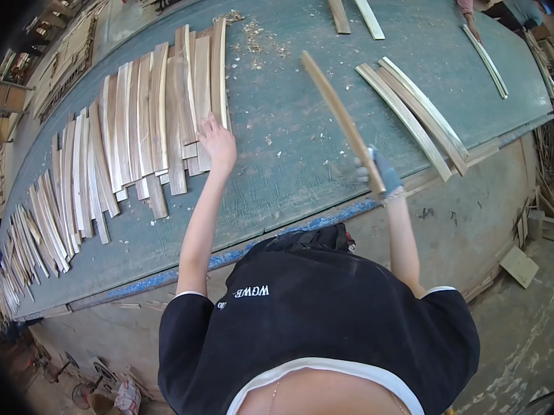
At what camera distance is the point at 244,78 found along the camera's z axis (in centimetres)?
49.9

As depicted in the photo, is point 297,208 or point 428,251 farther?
point 428,251

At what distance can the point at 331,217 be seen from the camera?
559 mm

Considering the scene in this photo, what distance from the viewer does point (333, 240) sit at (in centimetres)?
44.8

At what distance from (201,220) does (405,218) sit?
1.271ft

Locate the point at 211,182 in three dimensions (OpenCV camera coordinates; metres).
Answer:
(-0.125, -0.047, 0.395)

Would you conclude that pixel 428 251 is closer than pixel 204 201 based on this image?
No

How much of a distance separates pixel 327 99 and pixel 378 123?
178 mm

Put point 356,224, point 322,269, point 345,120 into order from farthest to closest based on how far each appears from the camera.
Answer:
1. point 356,224
2. point 345,120
3. point 322,269

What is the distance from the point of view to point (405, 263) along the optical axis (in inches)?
13.63

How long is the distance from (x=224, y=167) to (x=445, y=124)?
25.37 inches

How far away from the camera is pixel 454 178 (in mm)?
1303

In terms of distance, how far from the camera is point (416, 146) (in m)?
0.50

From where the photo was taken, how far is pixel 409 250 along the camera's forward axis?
1.151ft

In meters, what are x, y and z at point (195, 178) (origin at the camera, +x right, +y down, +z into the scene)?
(-0.218, -0.076, 0.535)

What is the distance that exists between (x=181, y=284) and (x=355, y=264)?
25.6cm

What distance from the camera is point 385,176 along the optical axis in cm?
39.2

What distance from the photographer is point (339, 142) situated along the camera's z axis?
51.9 centimetres

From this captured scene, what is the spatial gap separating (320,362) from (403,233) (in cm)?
32.8

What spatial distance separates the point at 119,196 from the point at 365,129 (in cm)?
74.6

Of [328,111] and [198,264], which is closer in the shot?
[198,264]

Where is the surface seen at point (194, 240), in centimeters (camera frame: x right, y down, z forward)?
(-14.6, 5.7, 35.2)

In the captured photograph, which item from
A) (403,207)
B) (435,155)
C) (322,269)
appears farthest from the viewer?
(435,155)
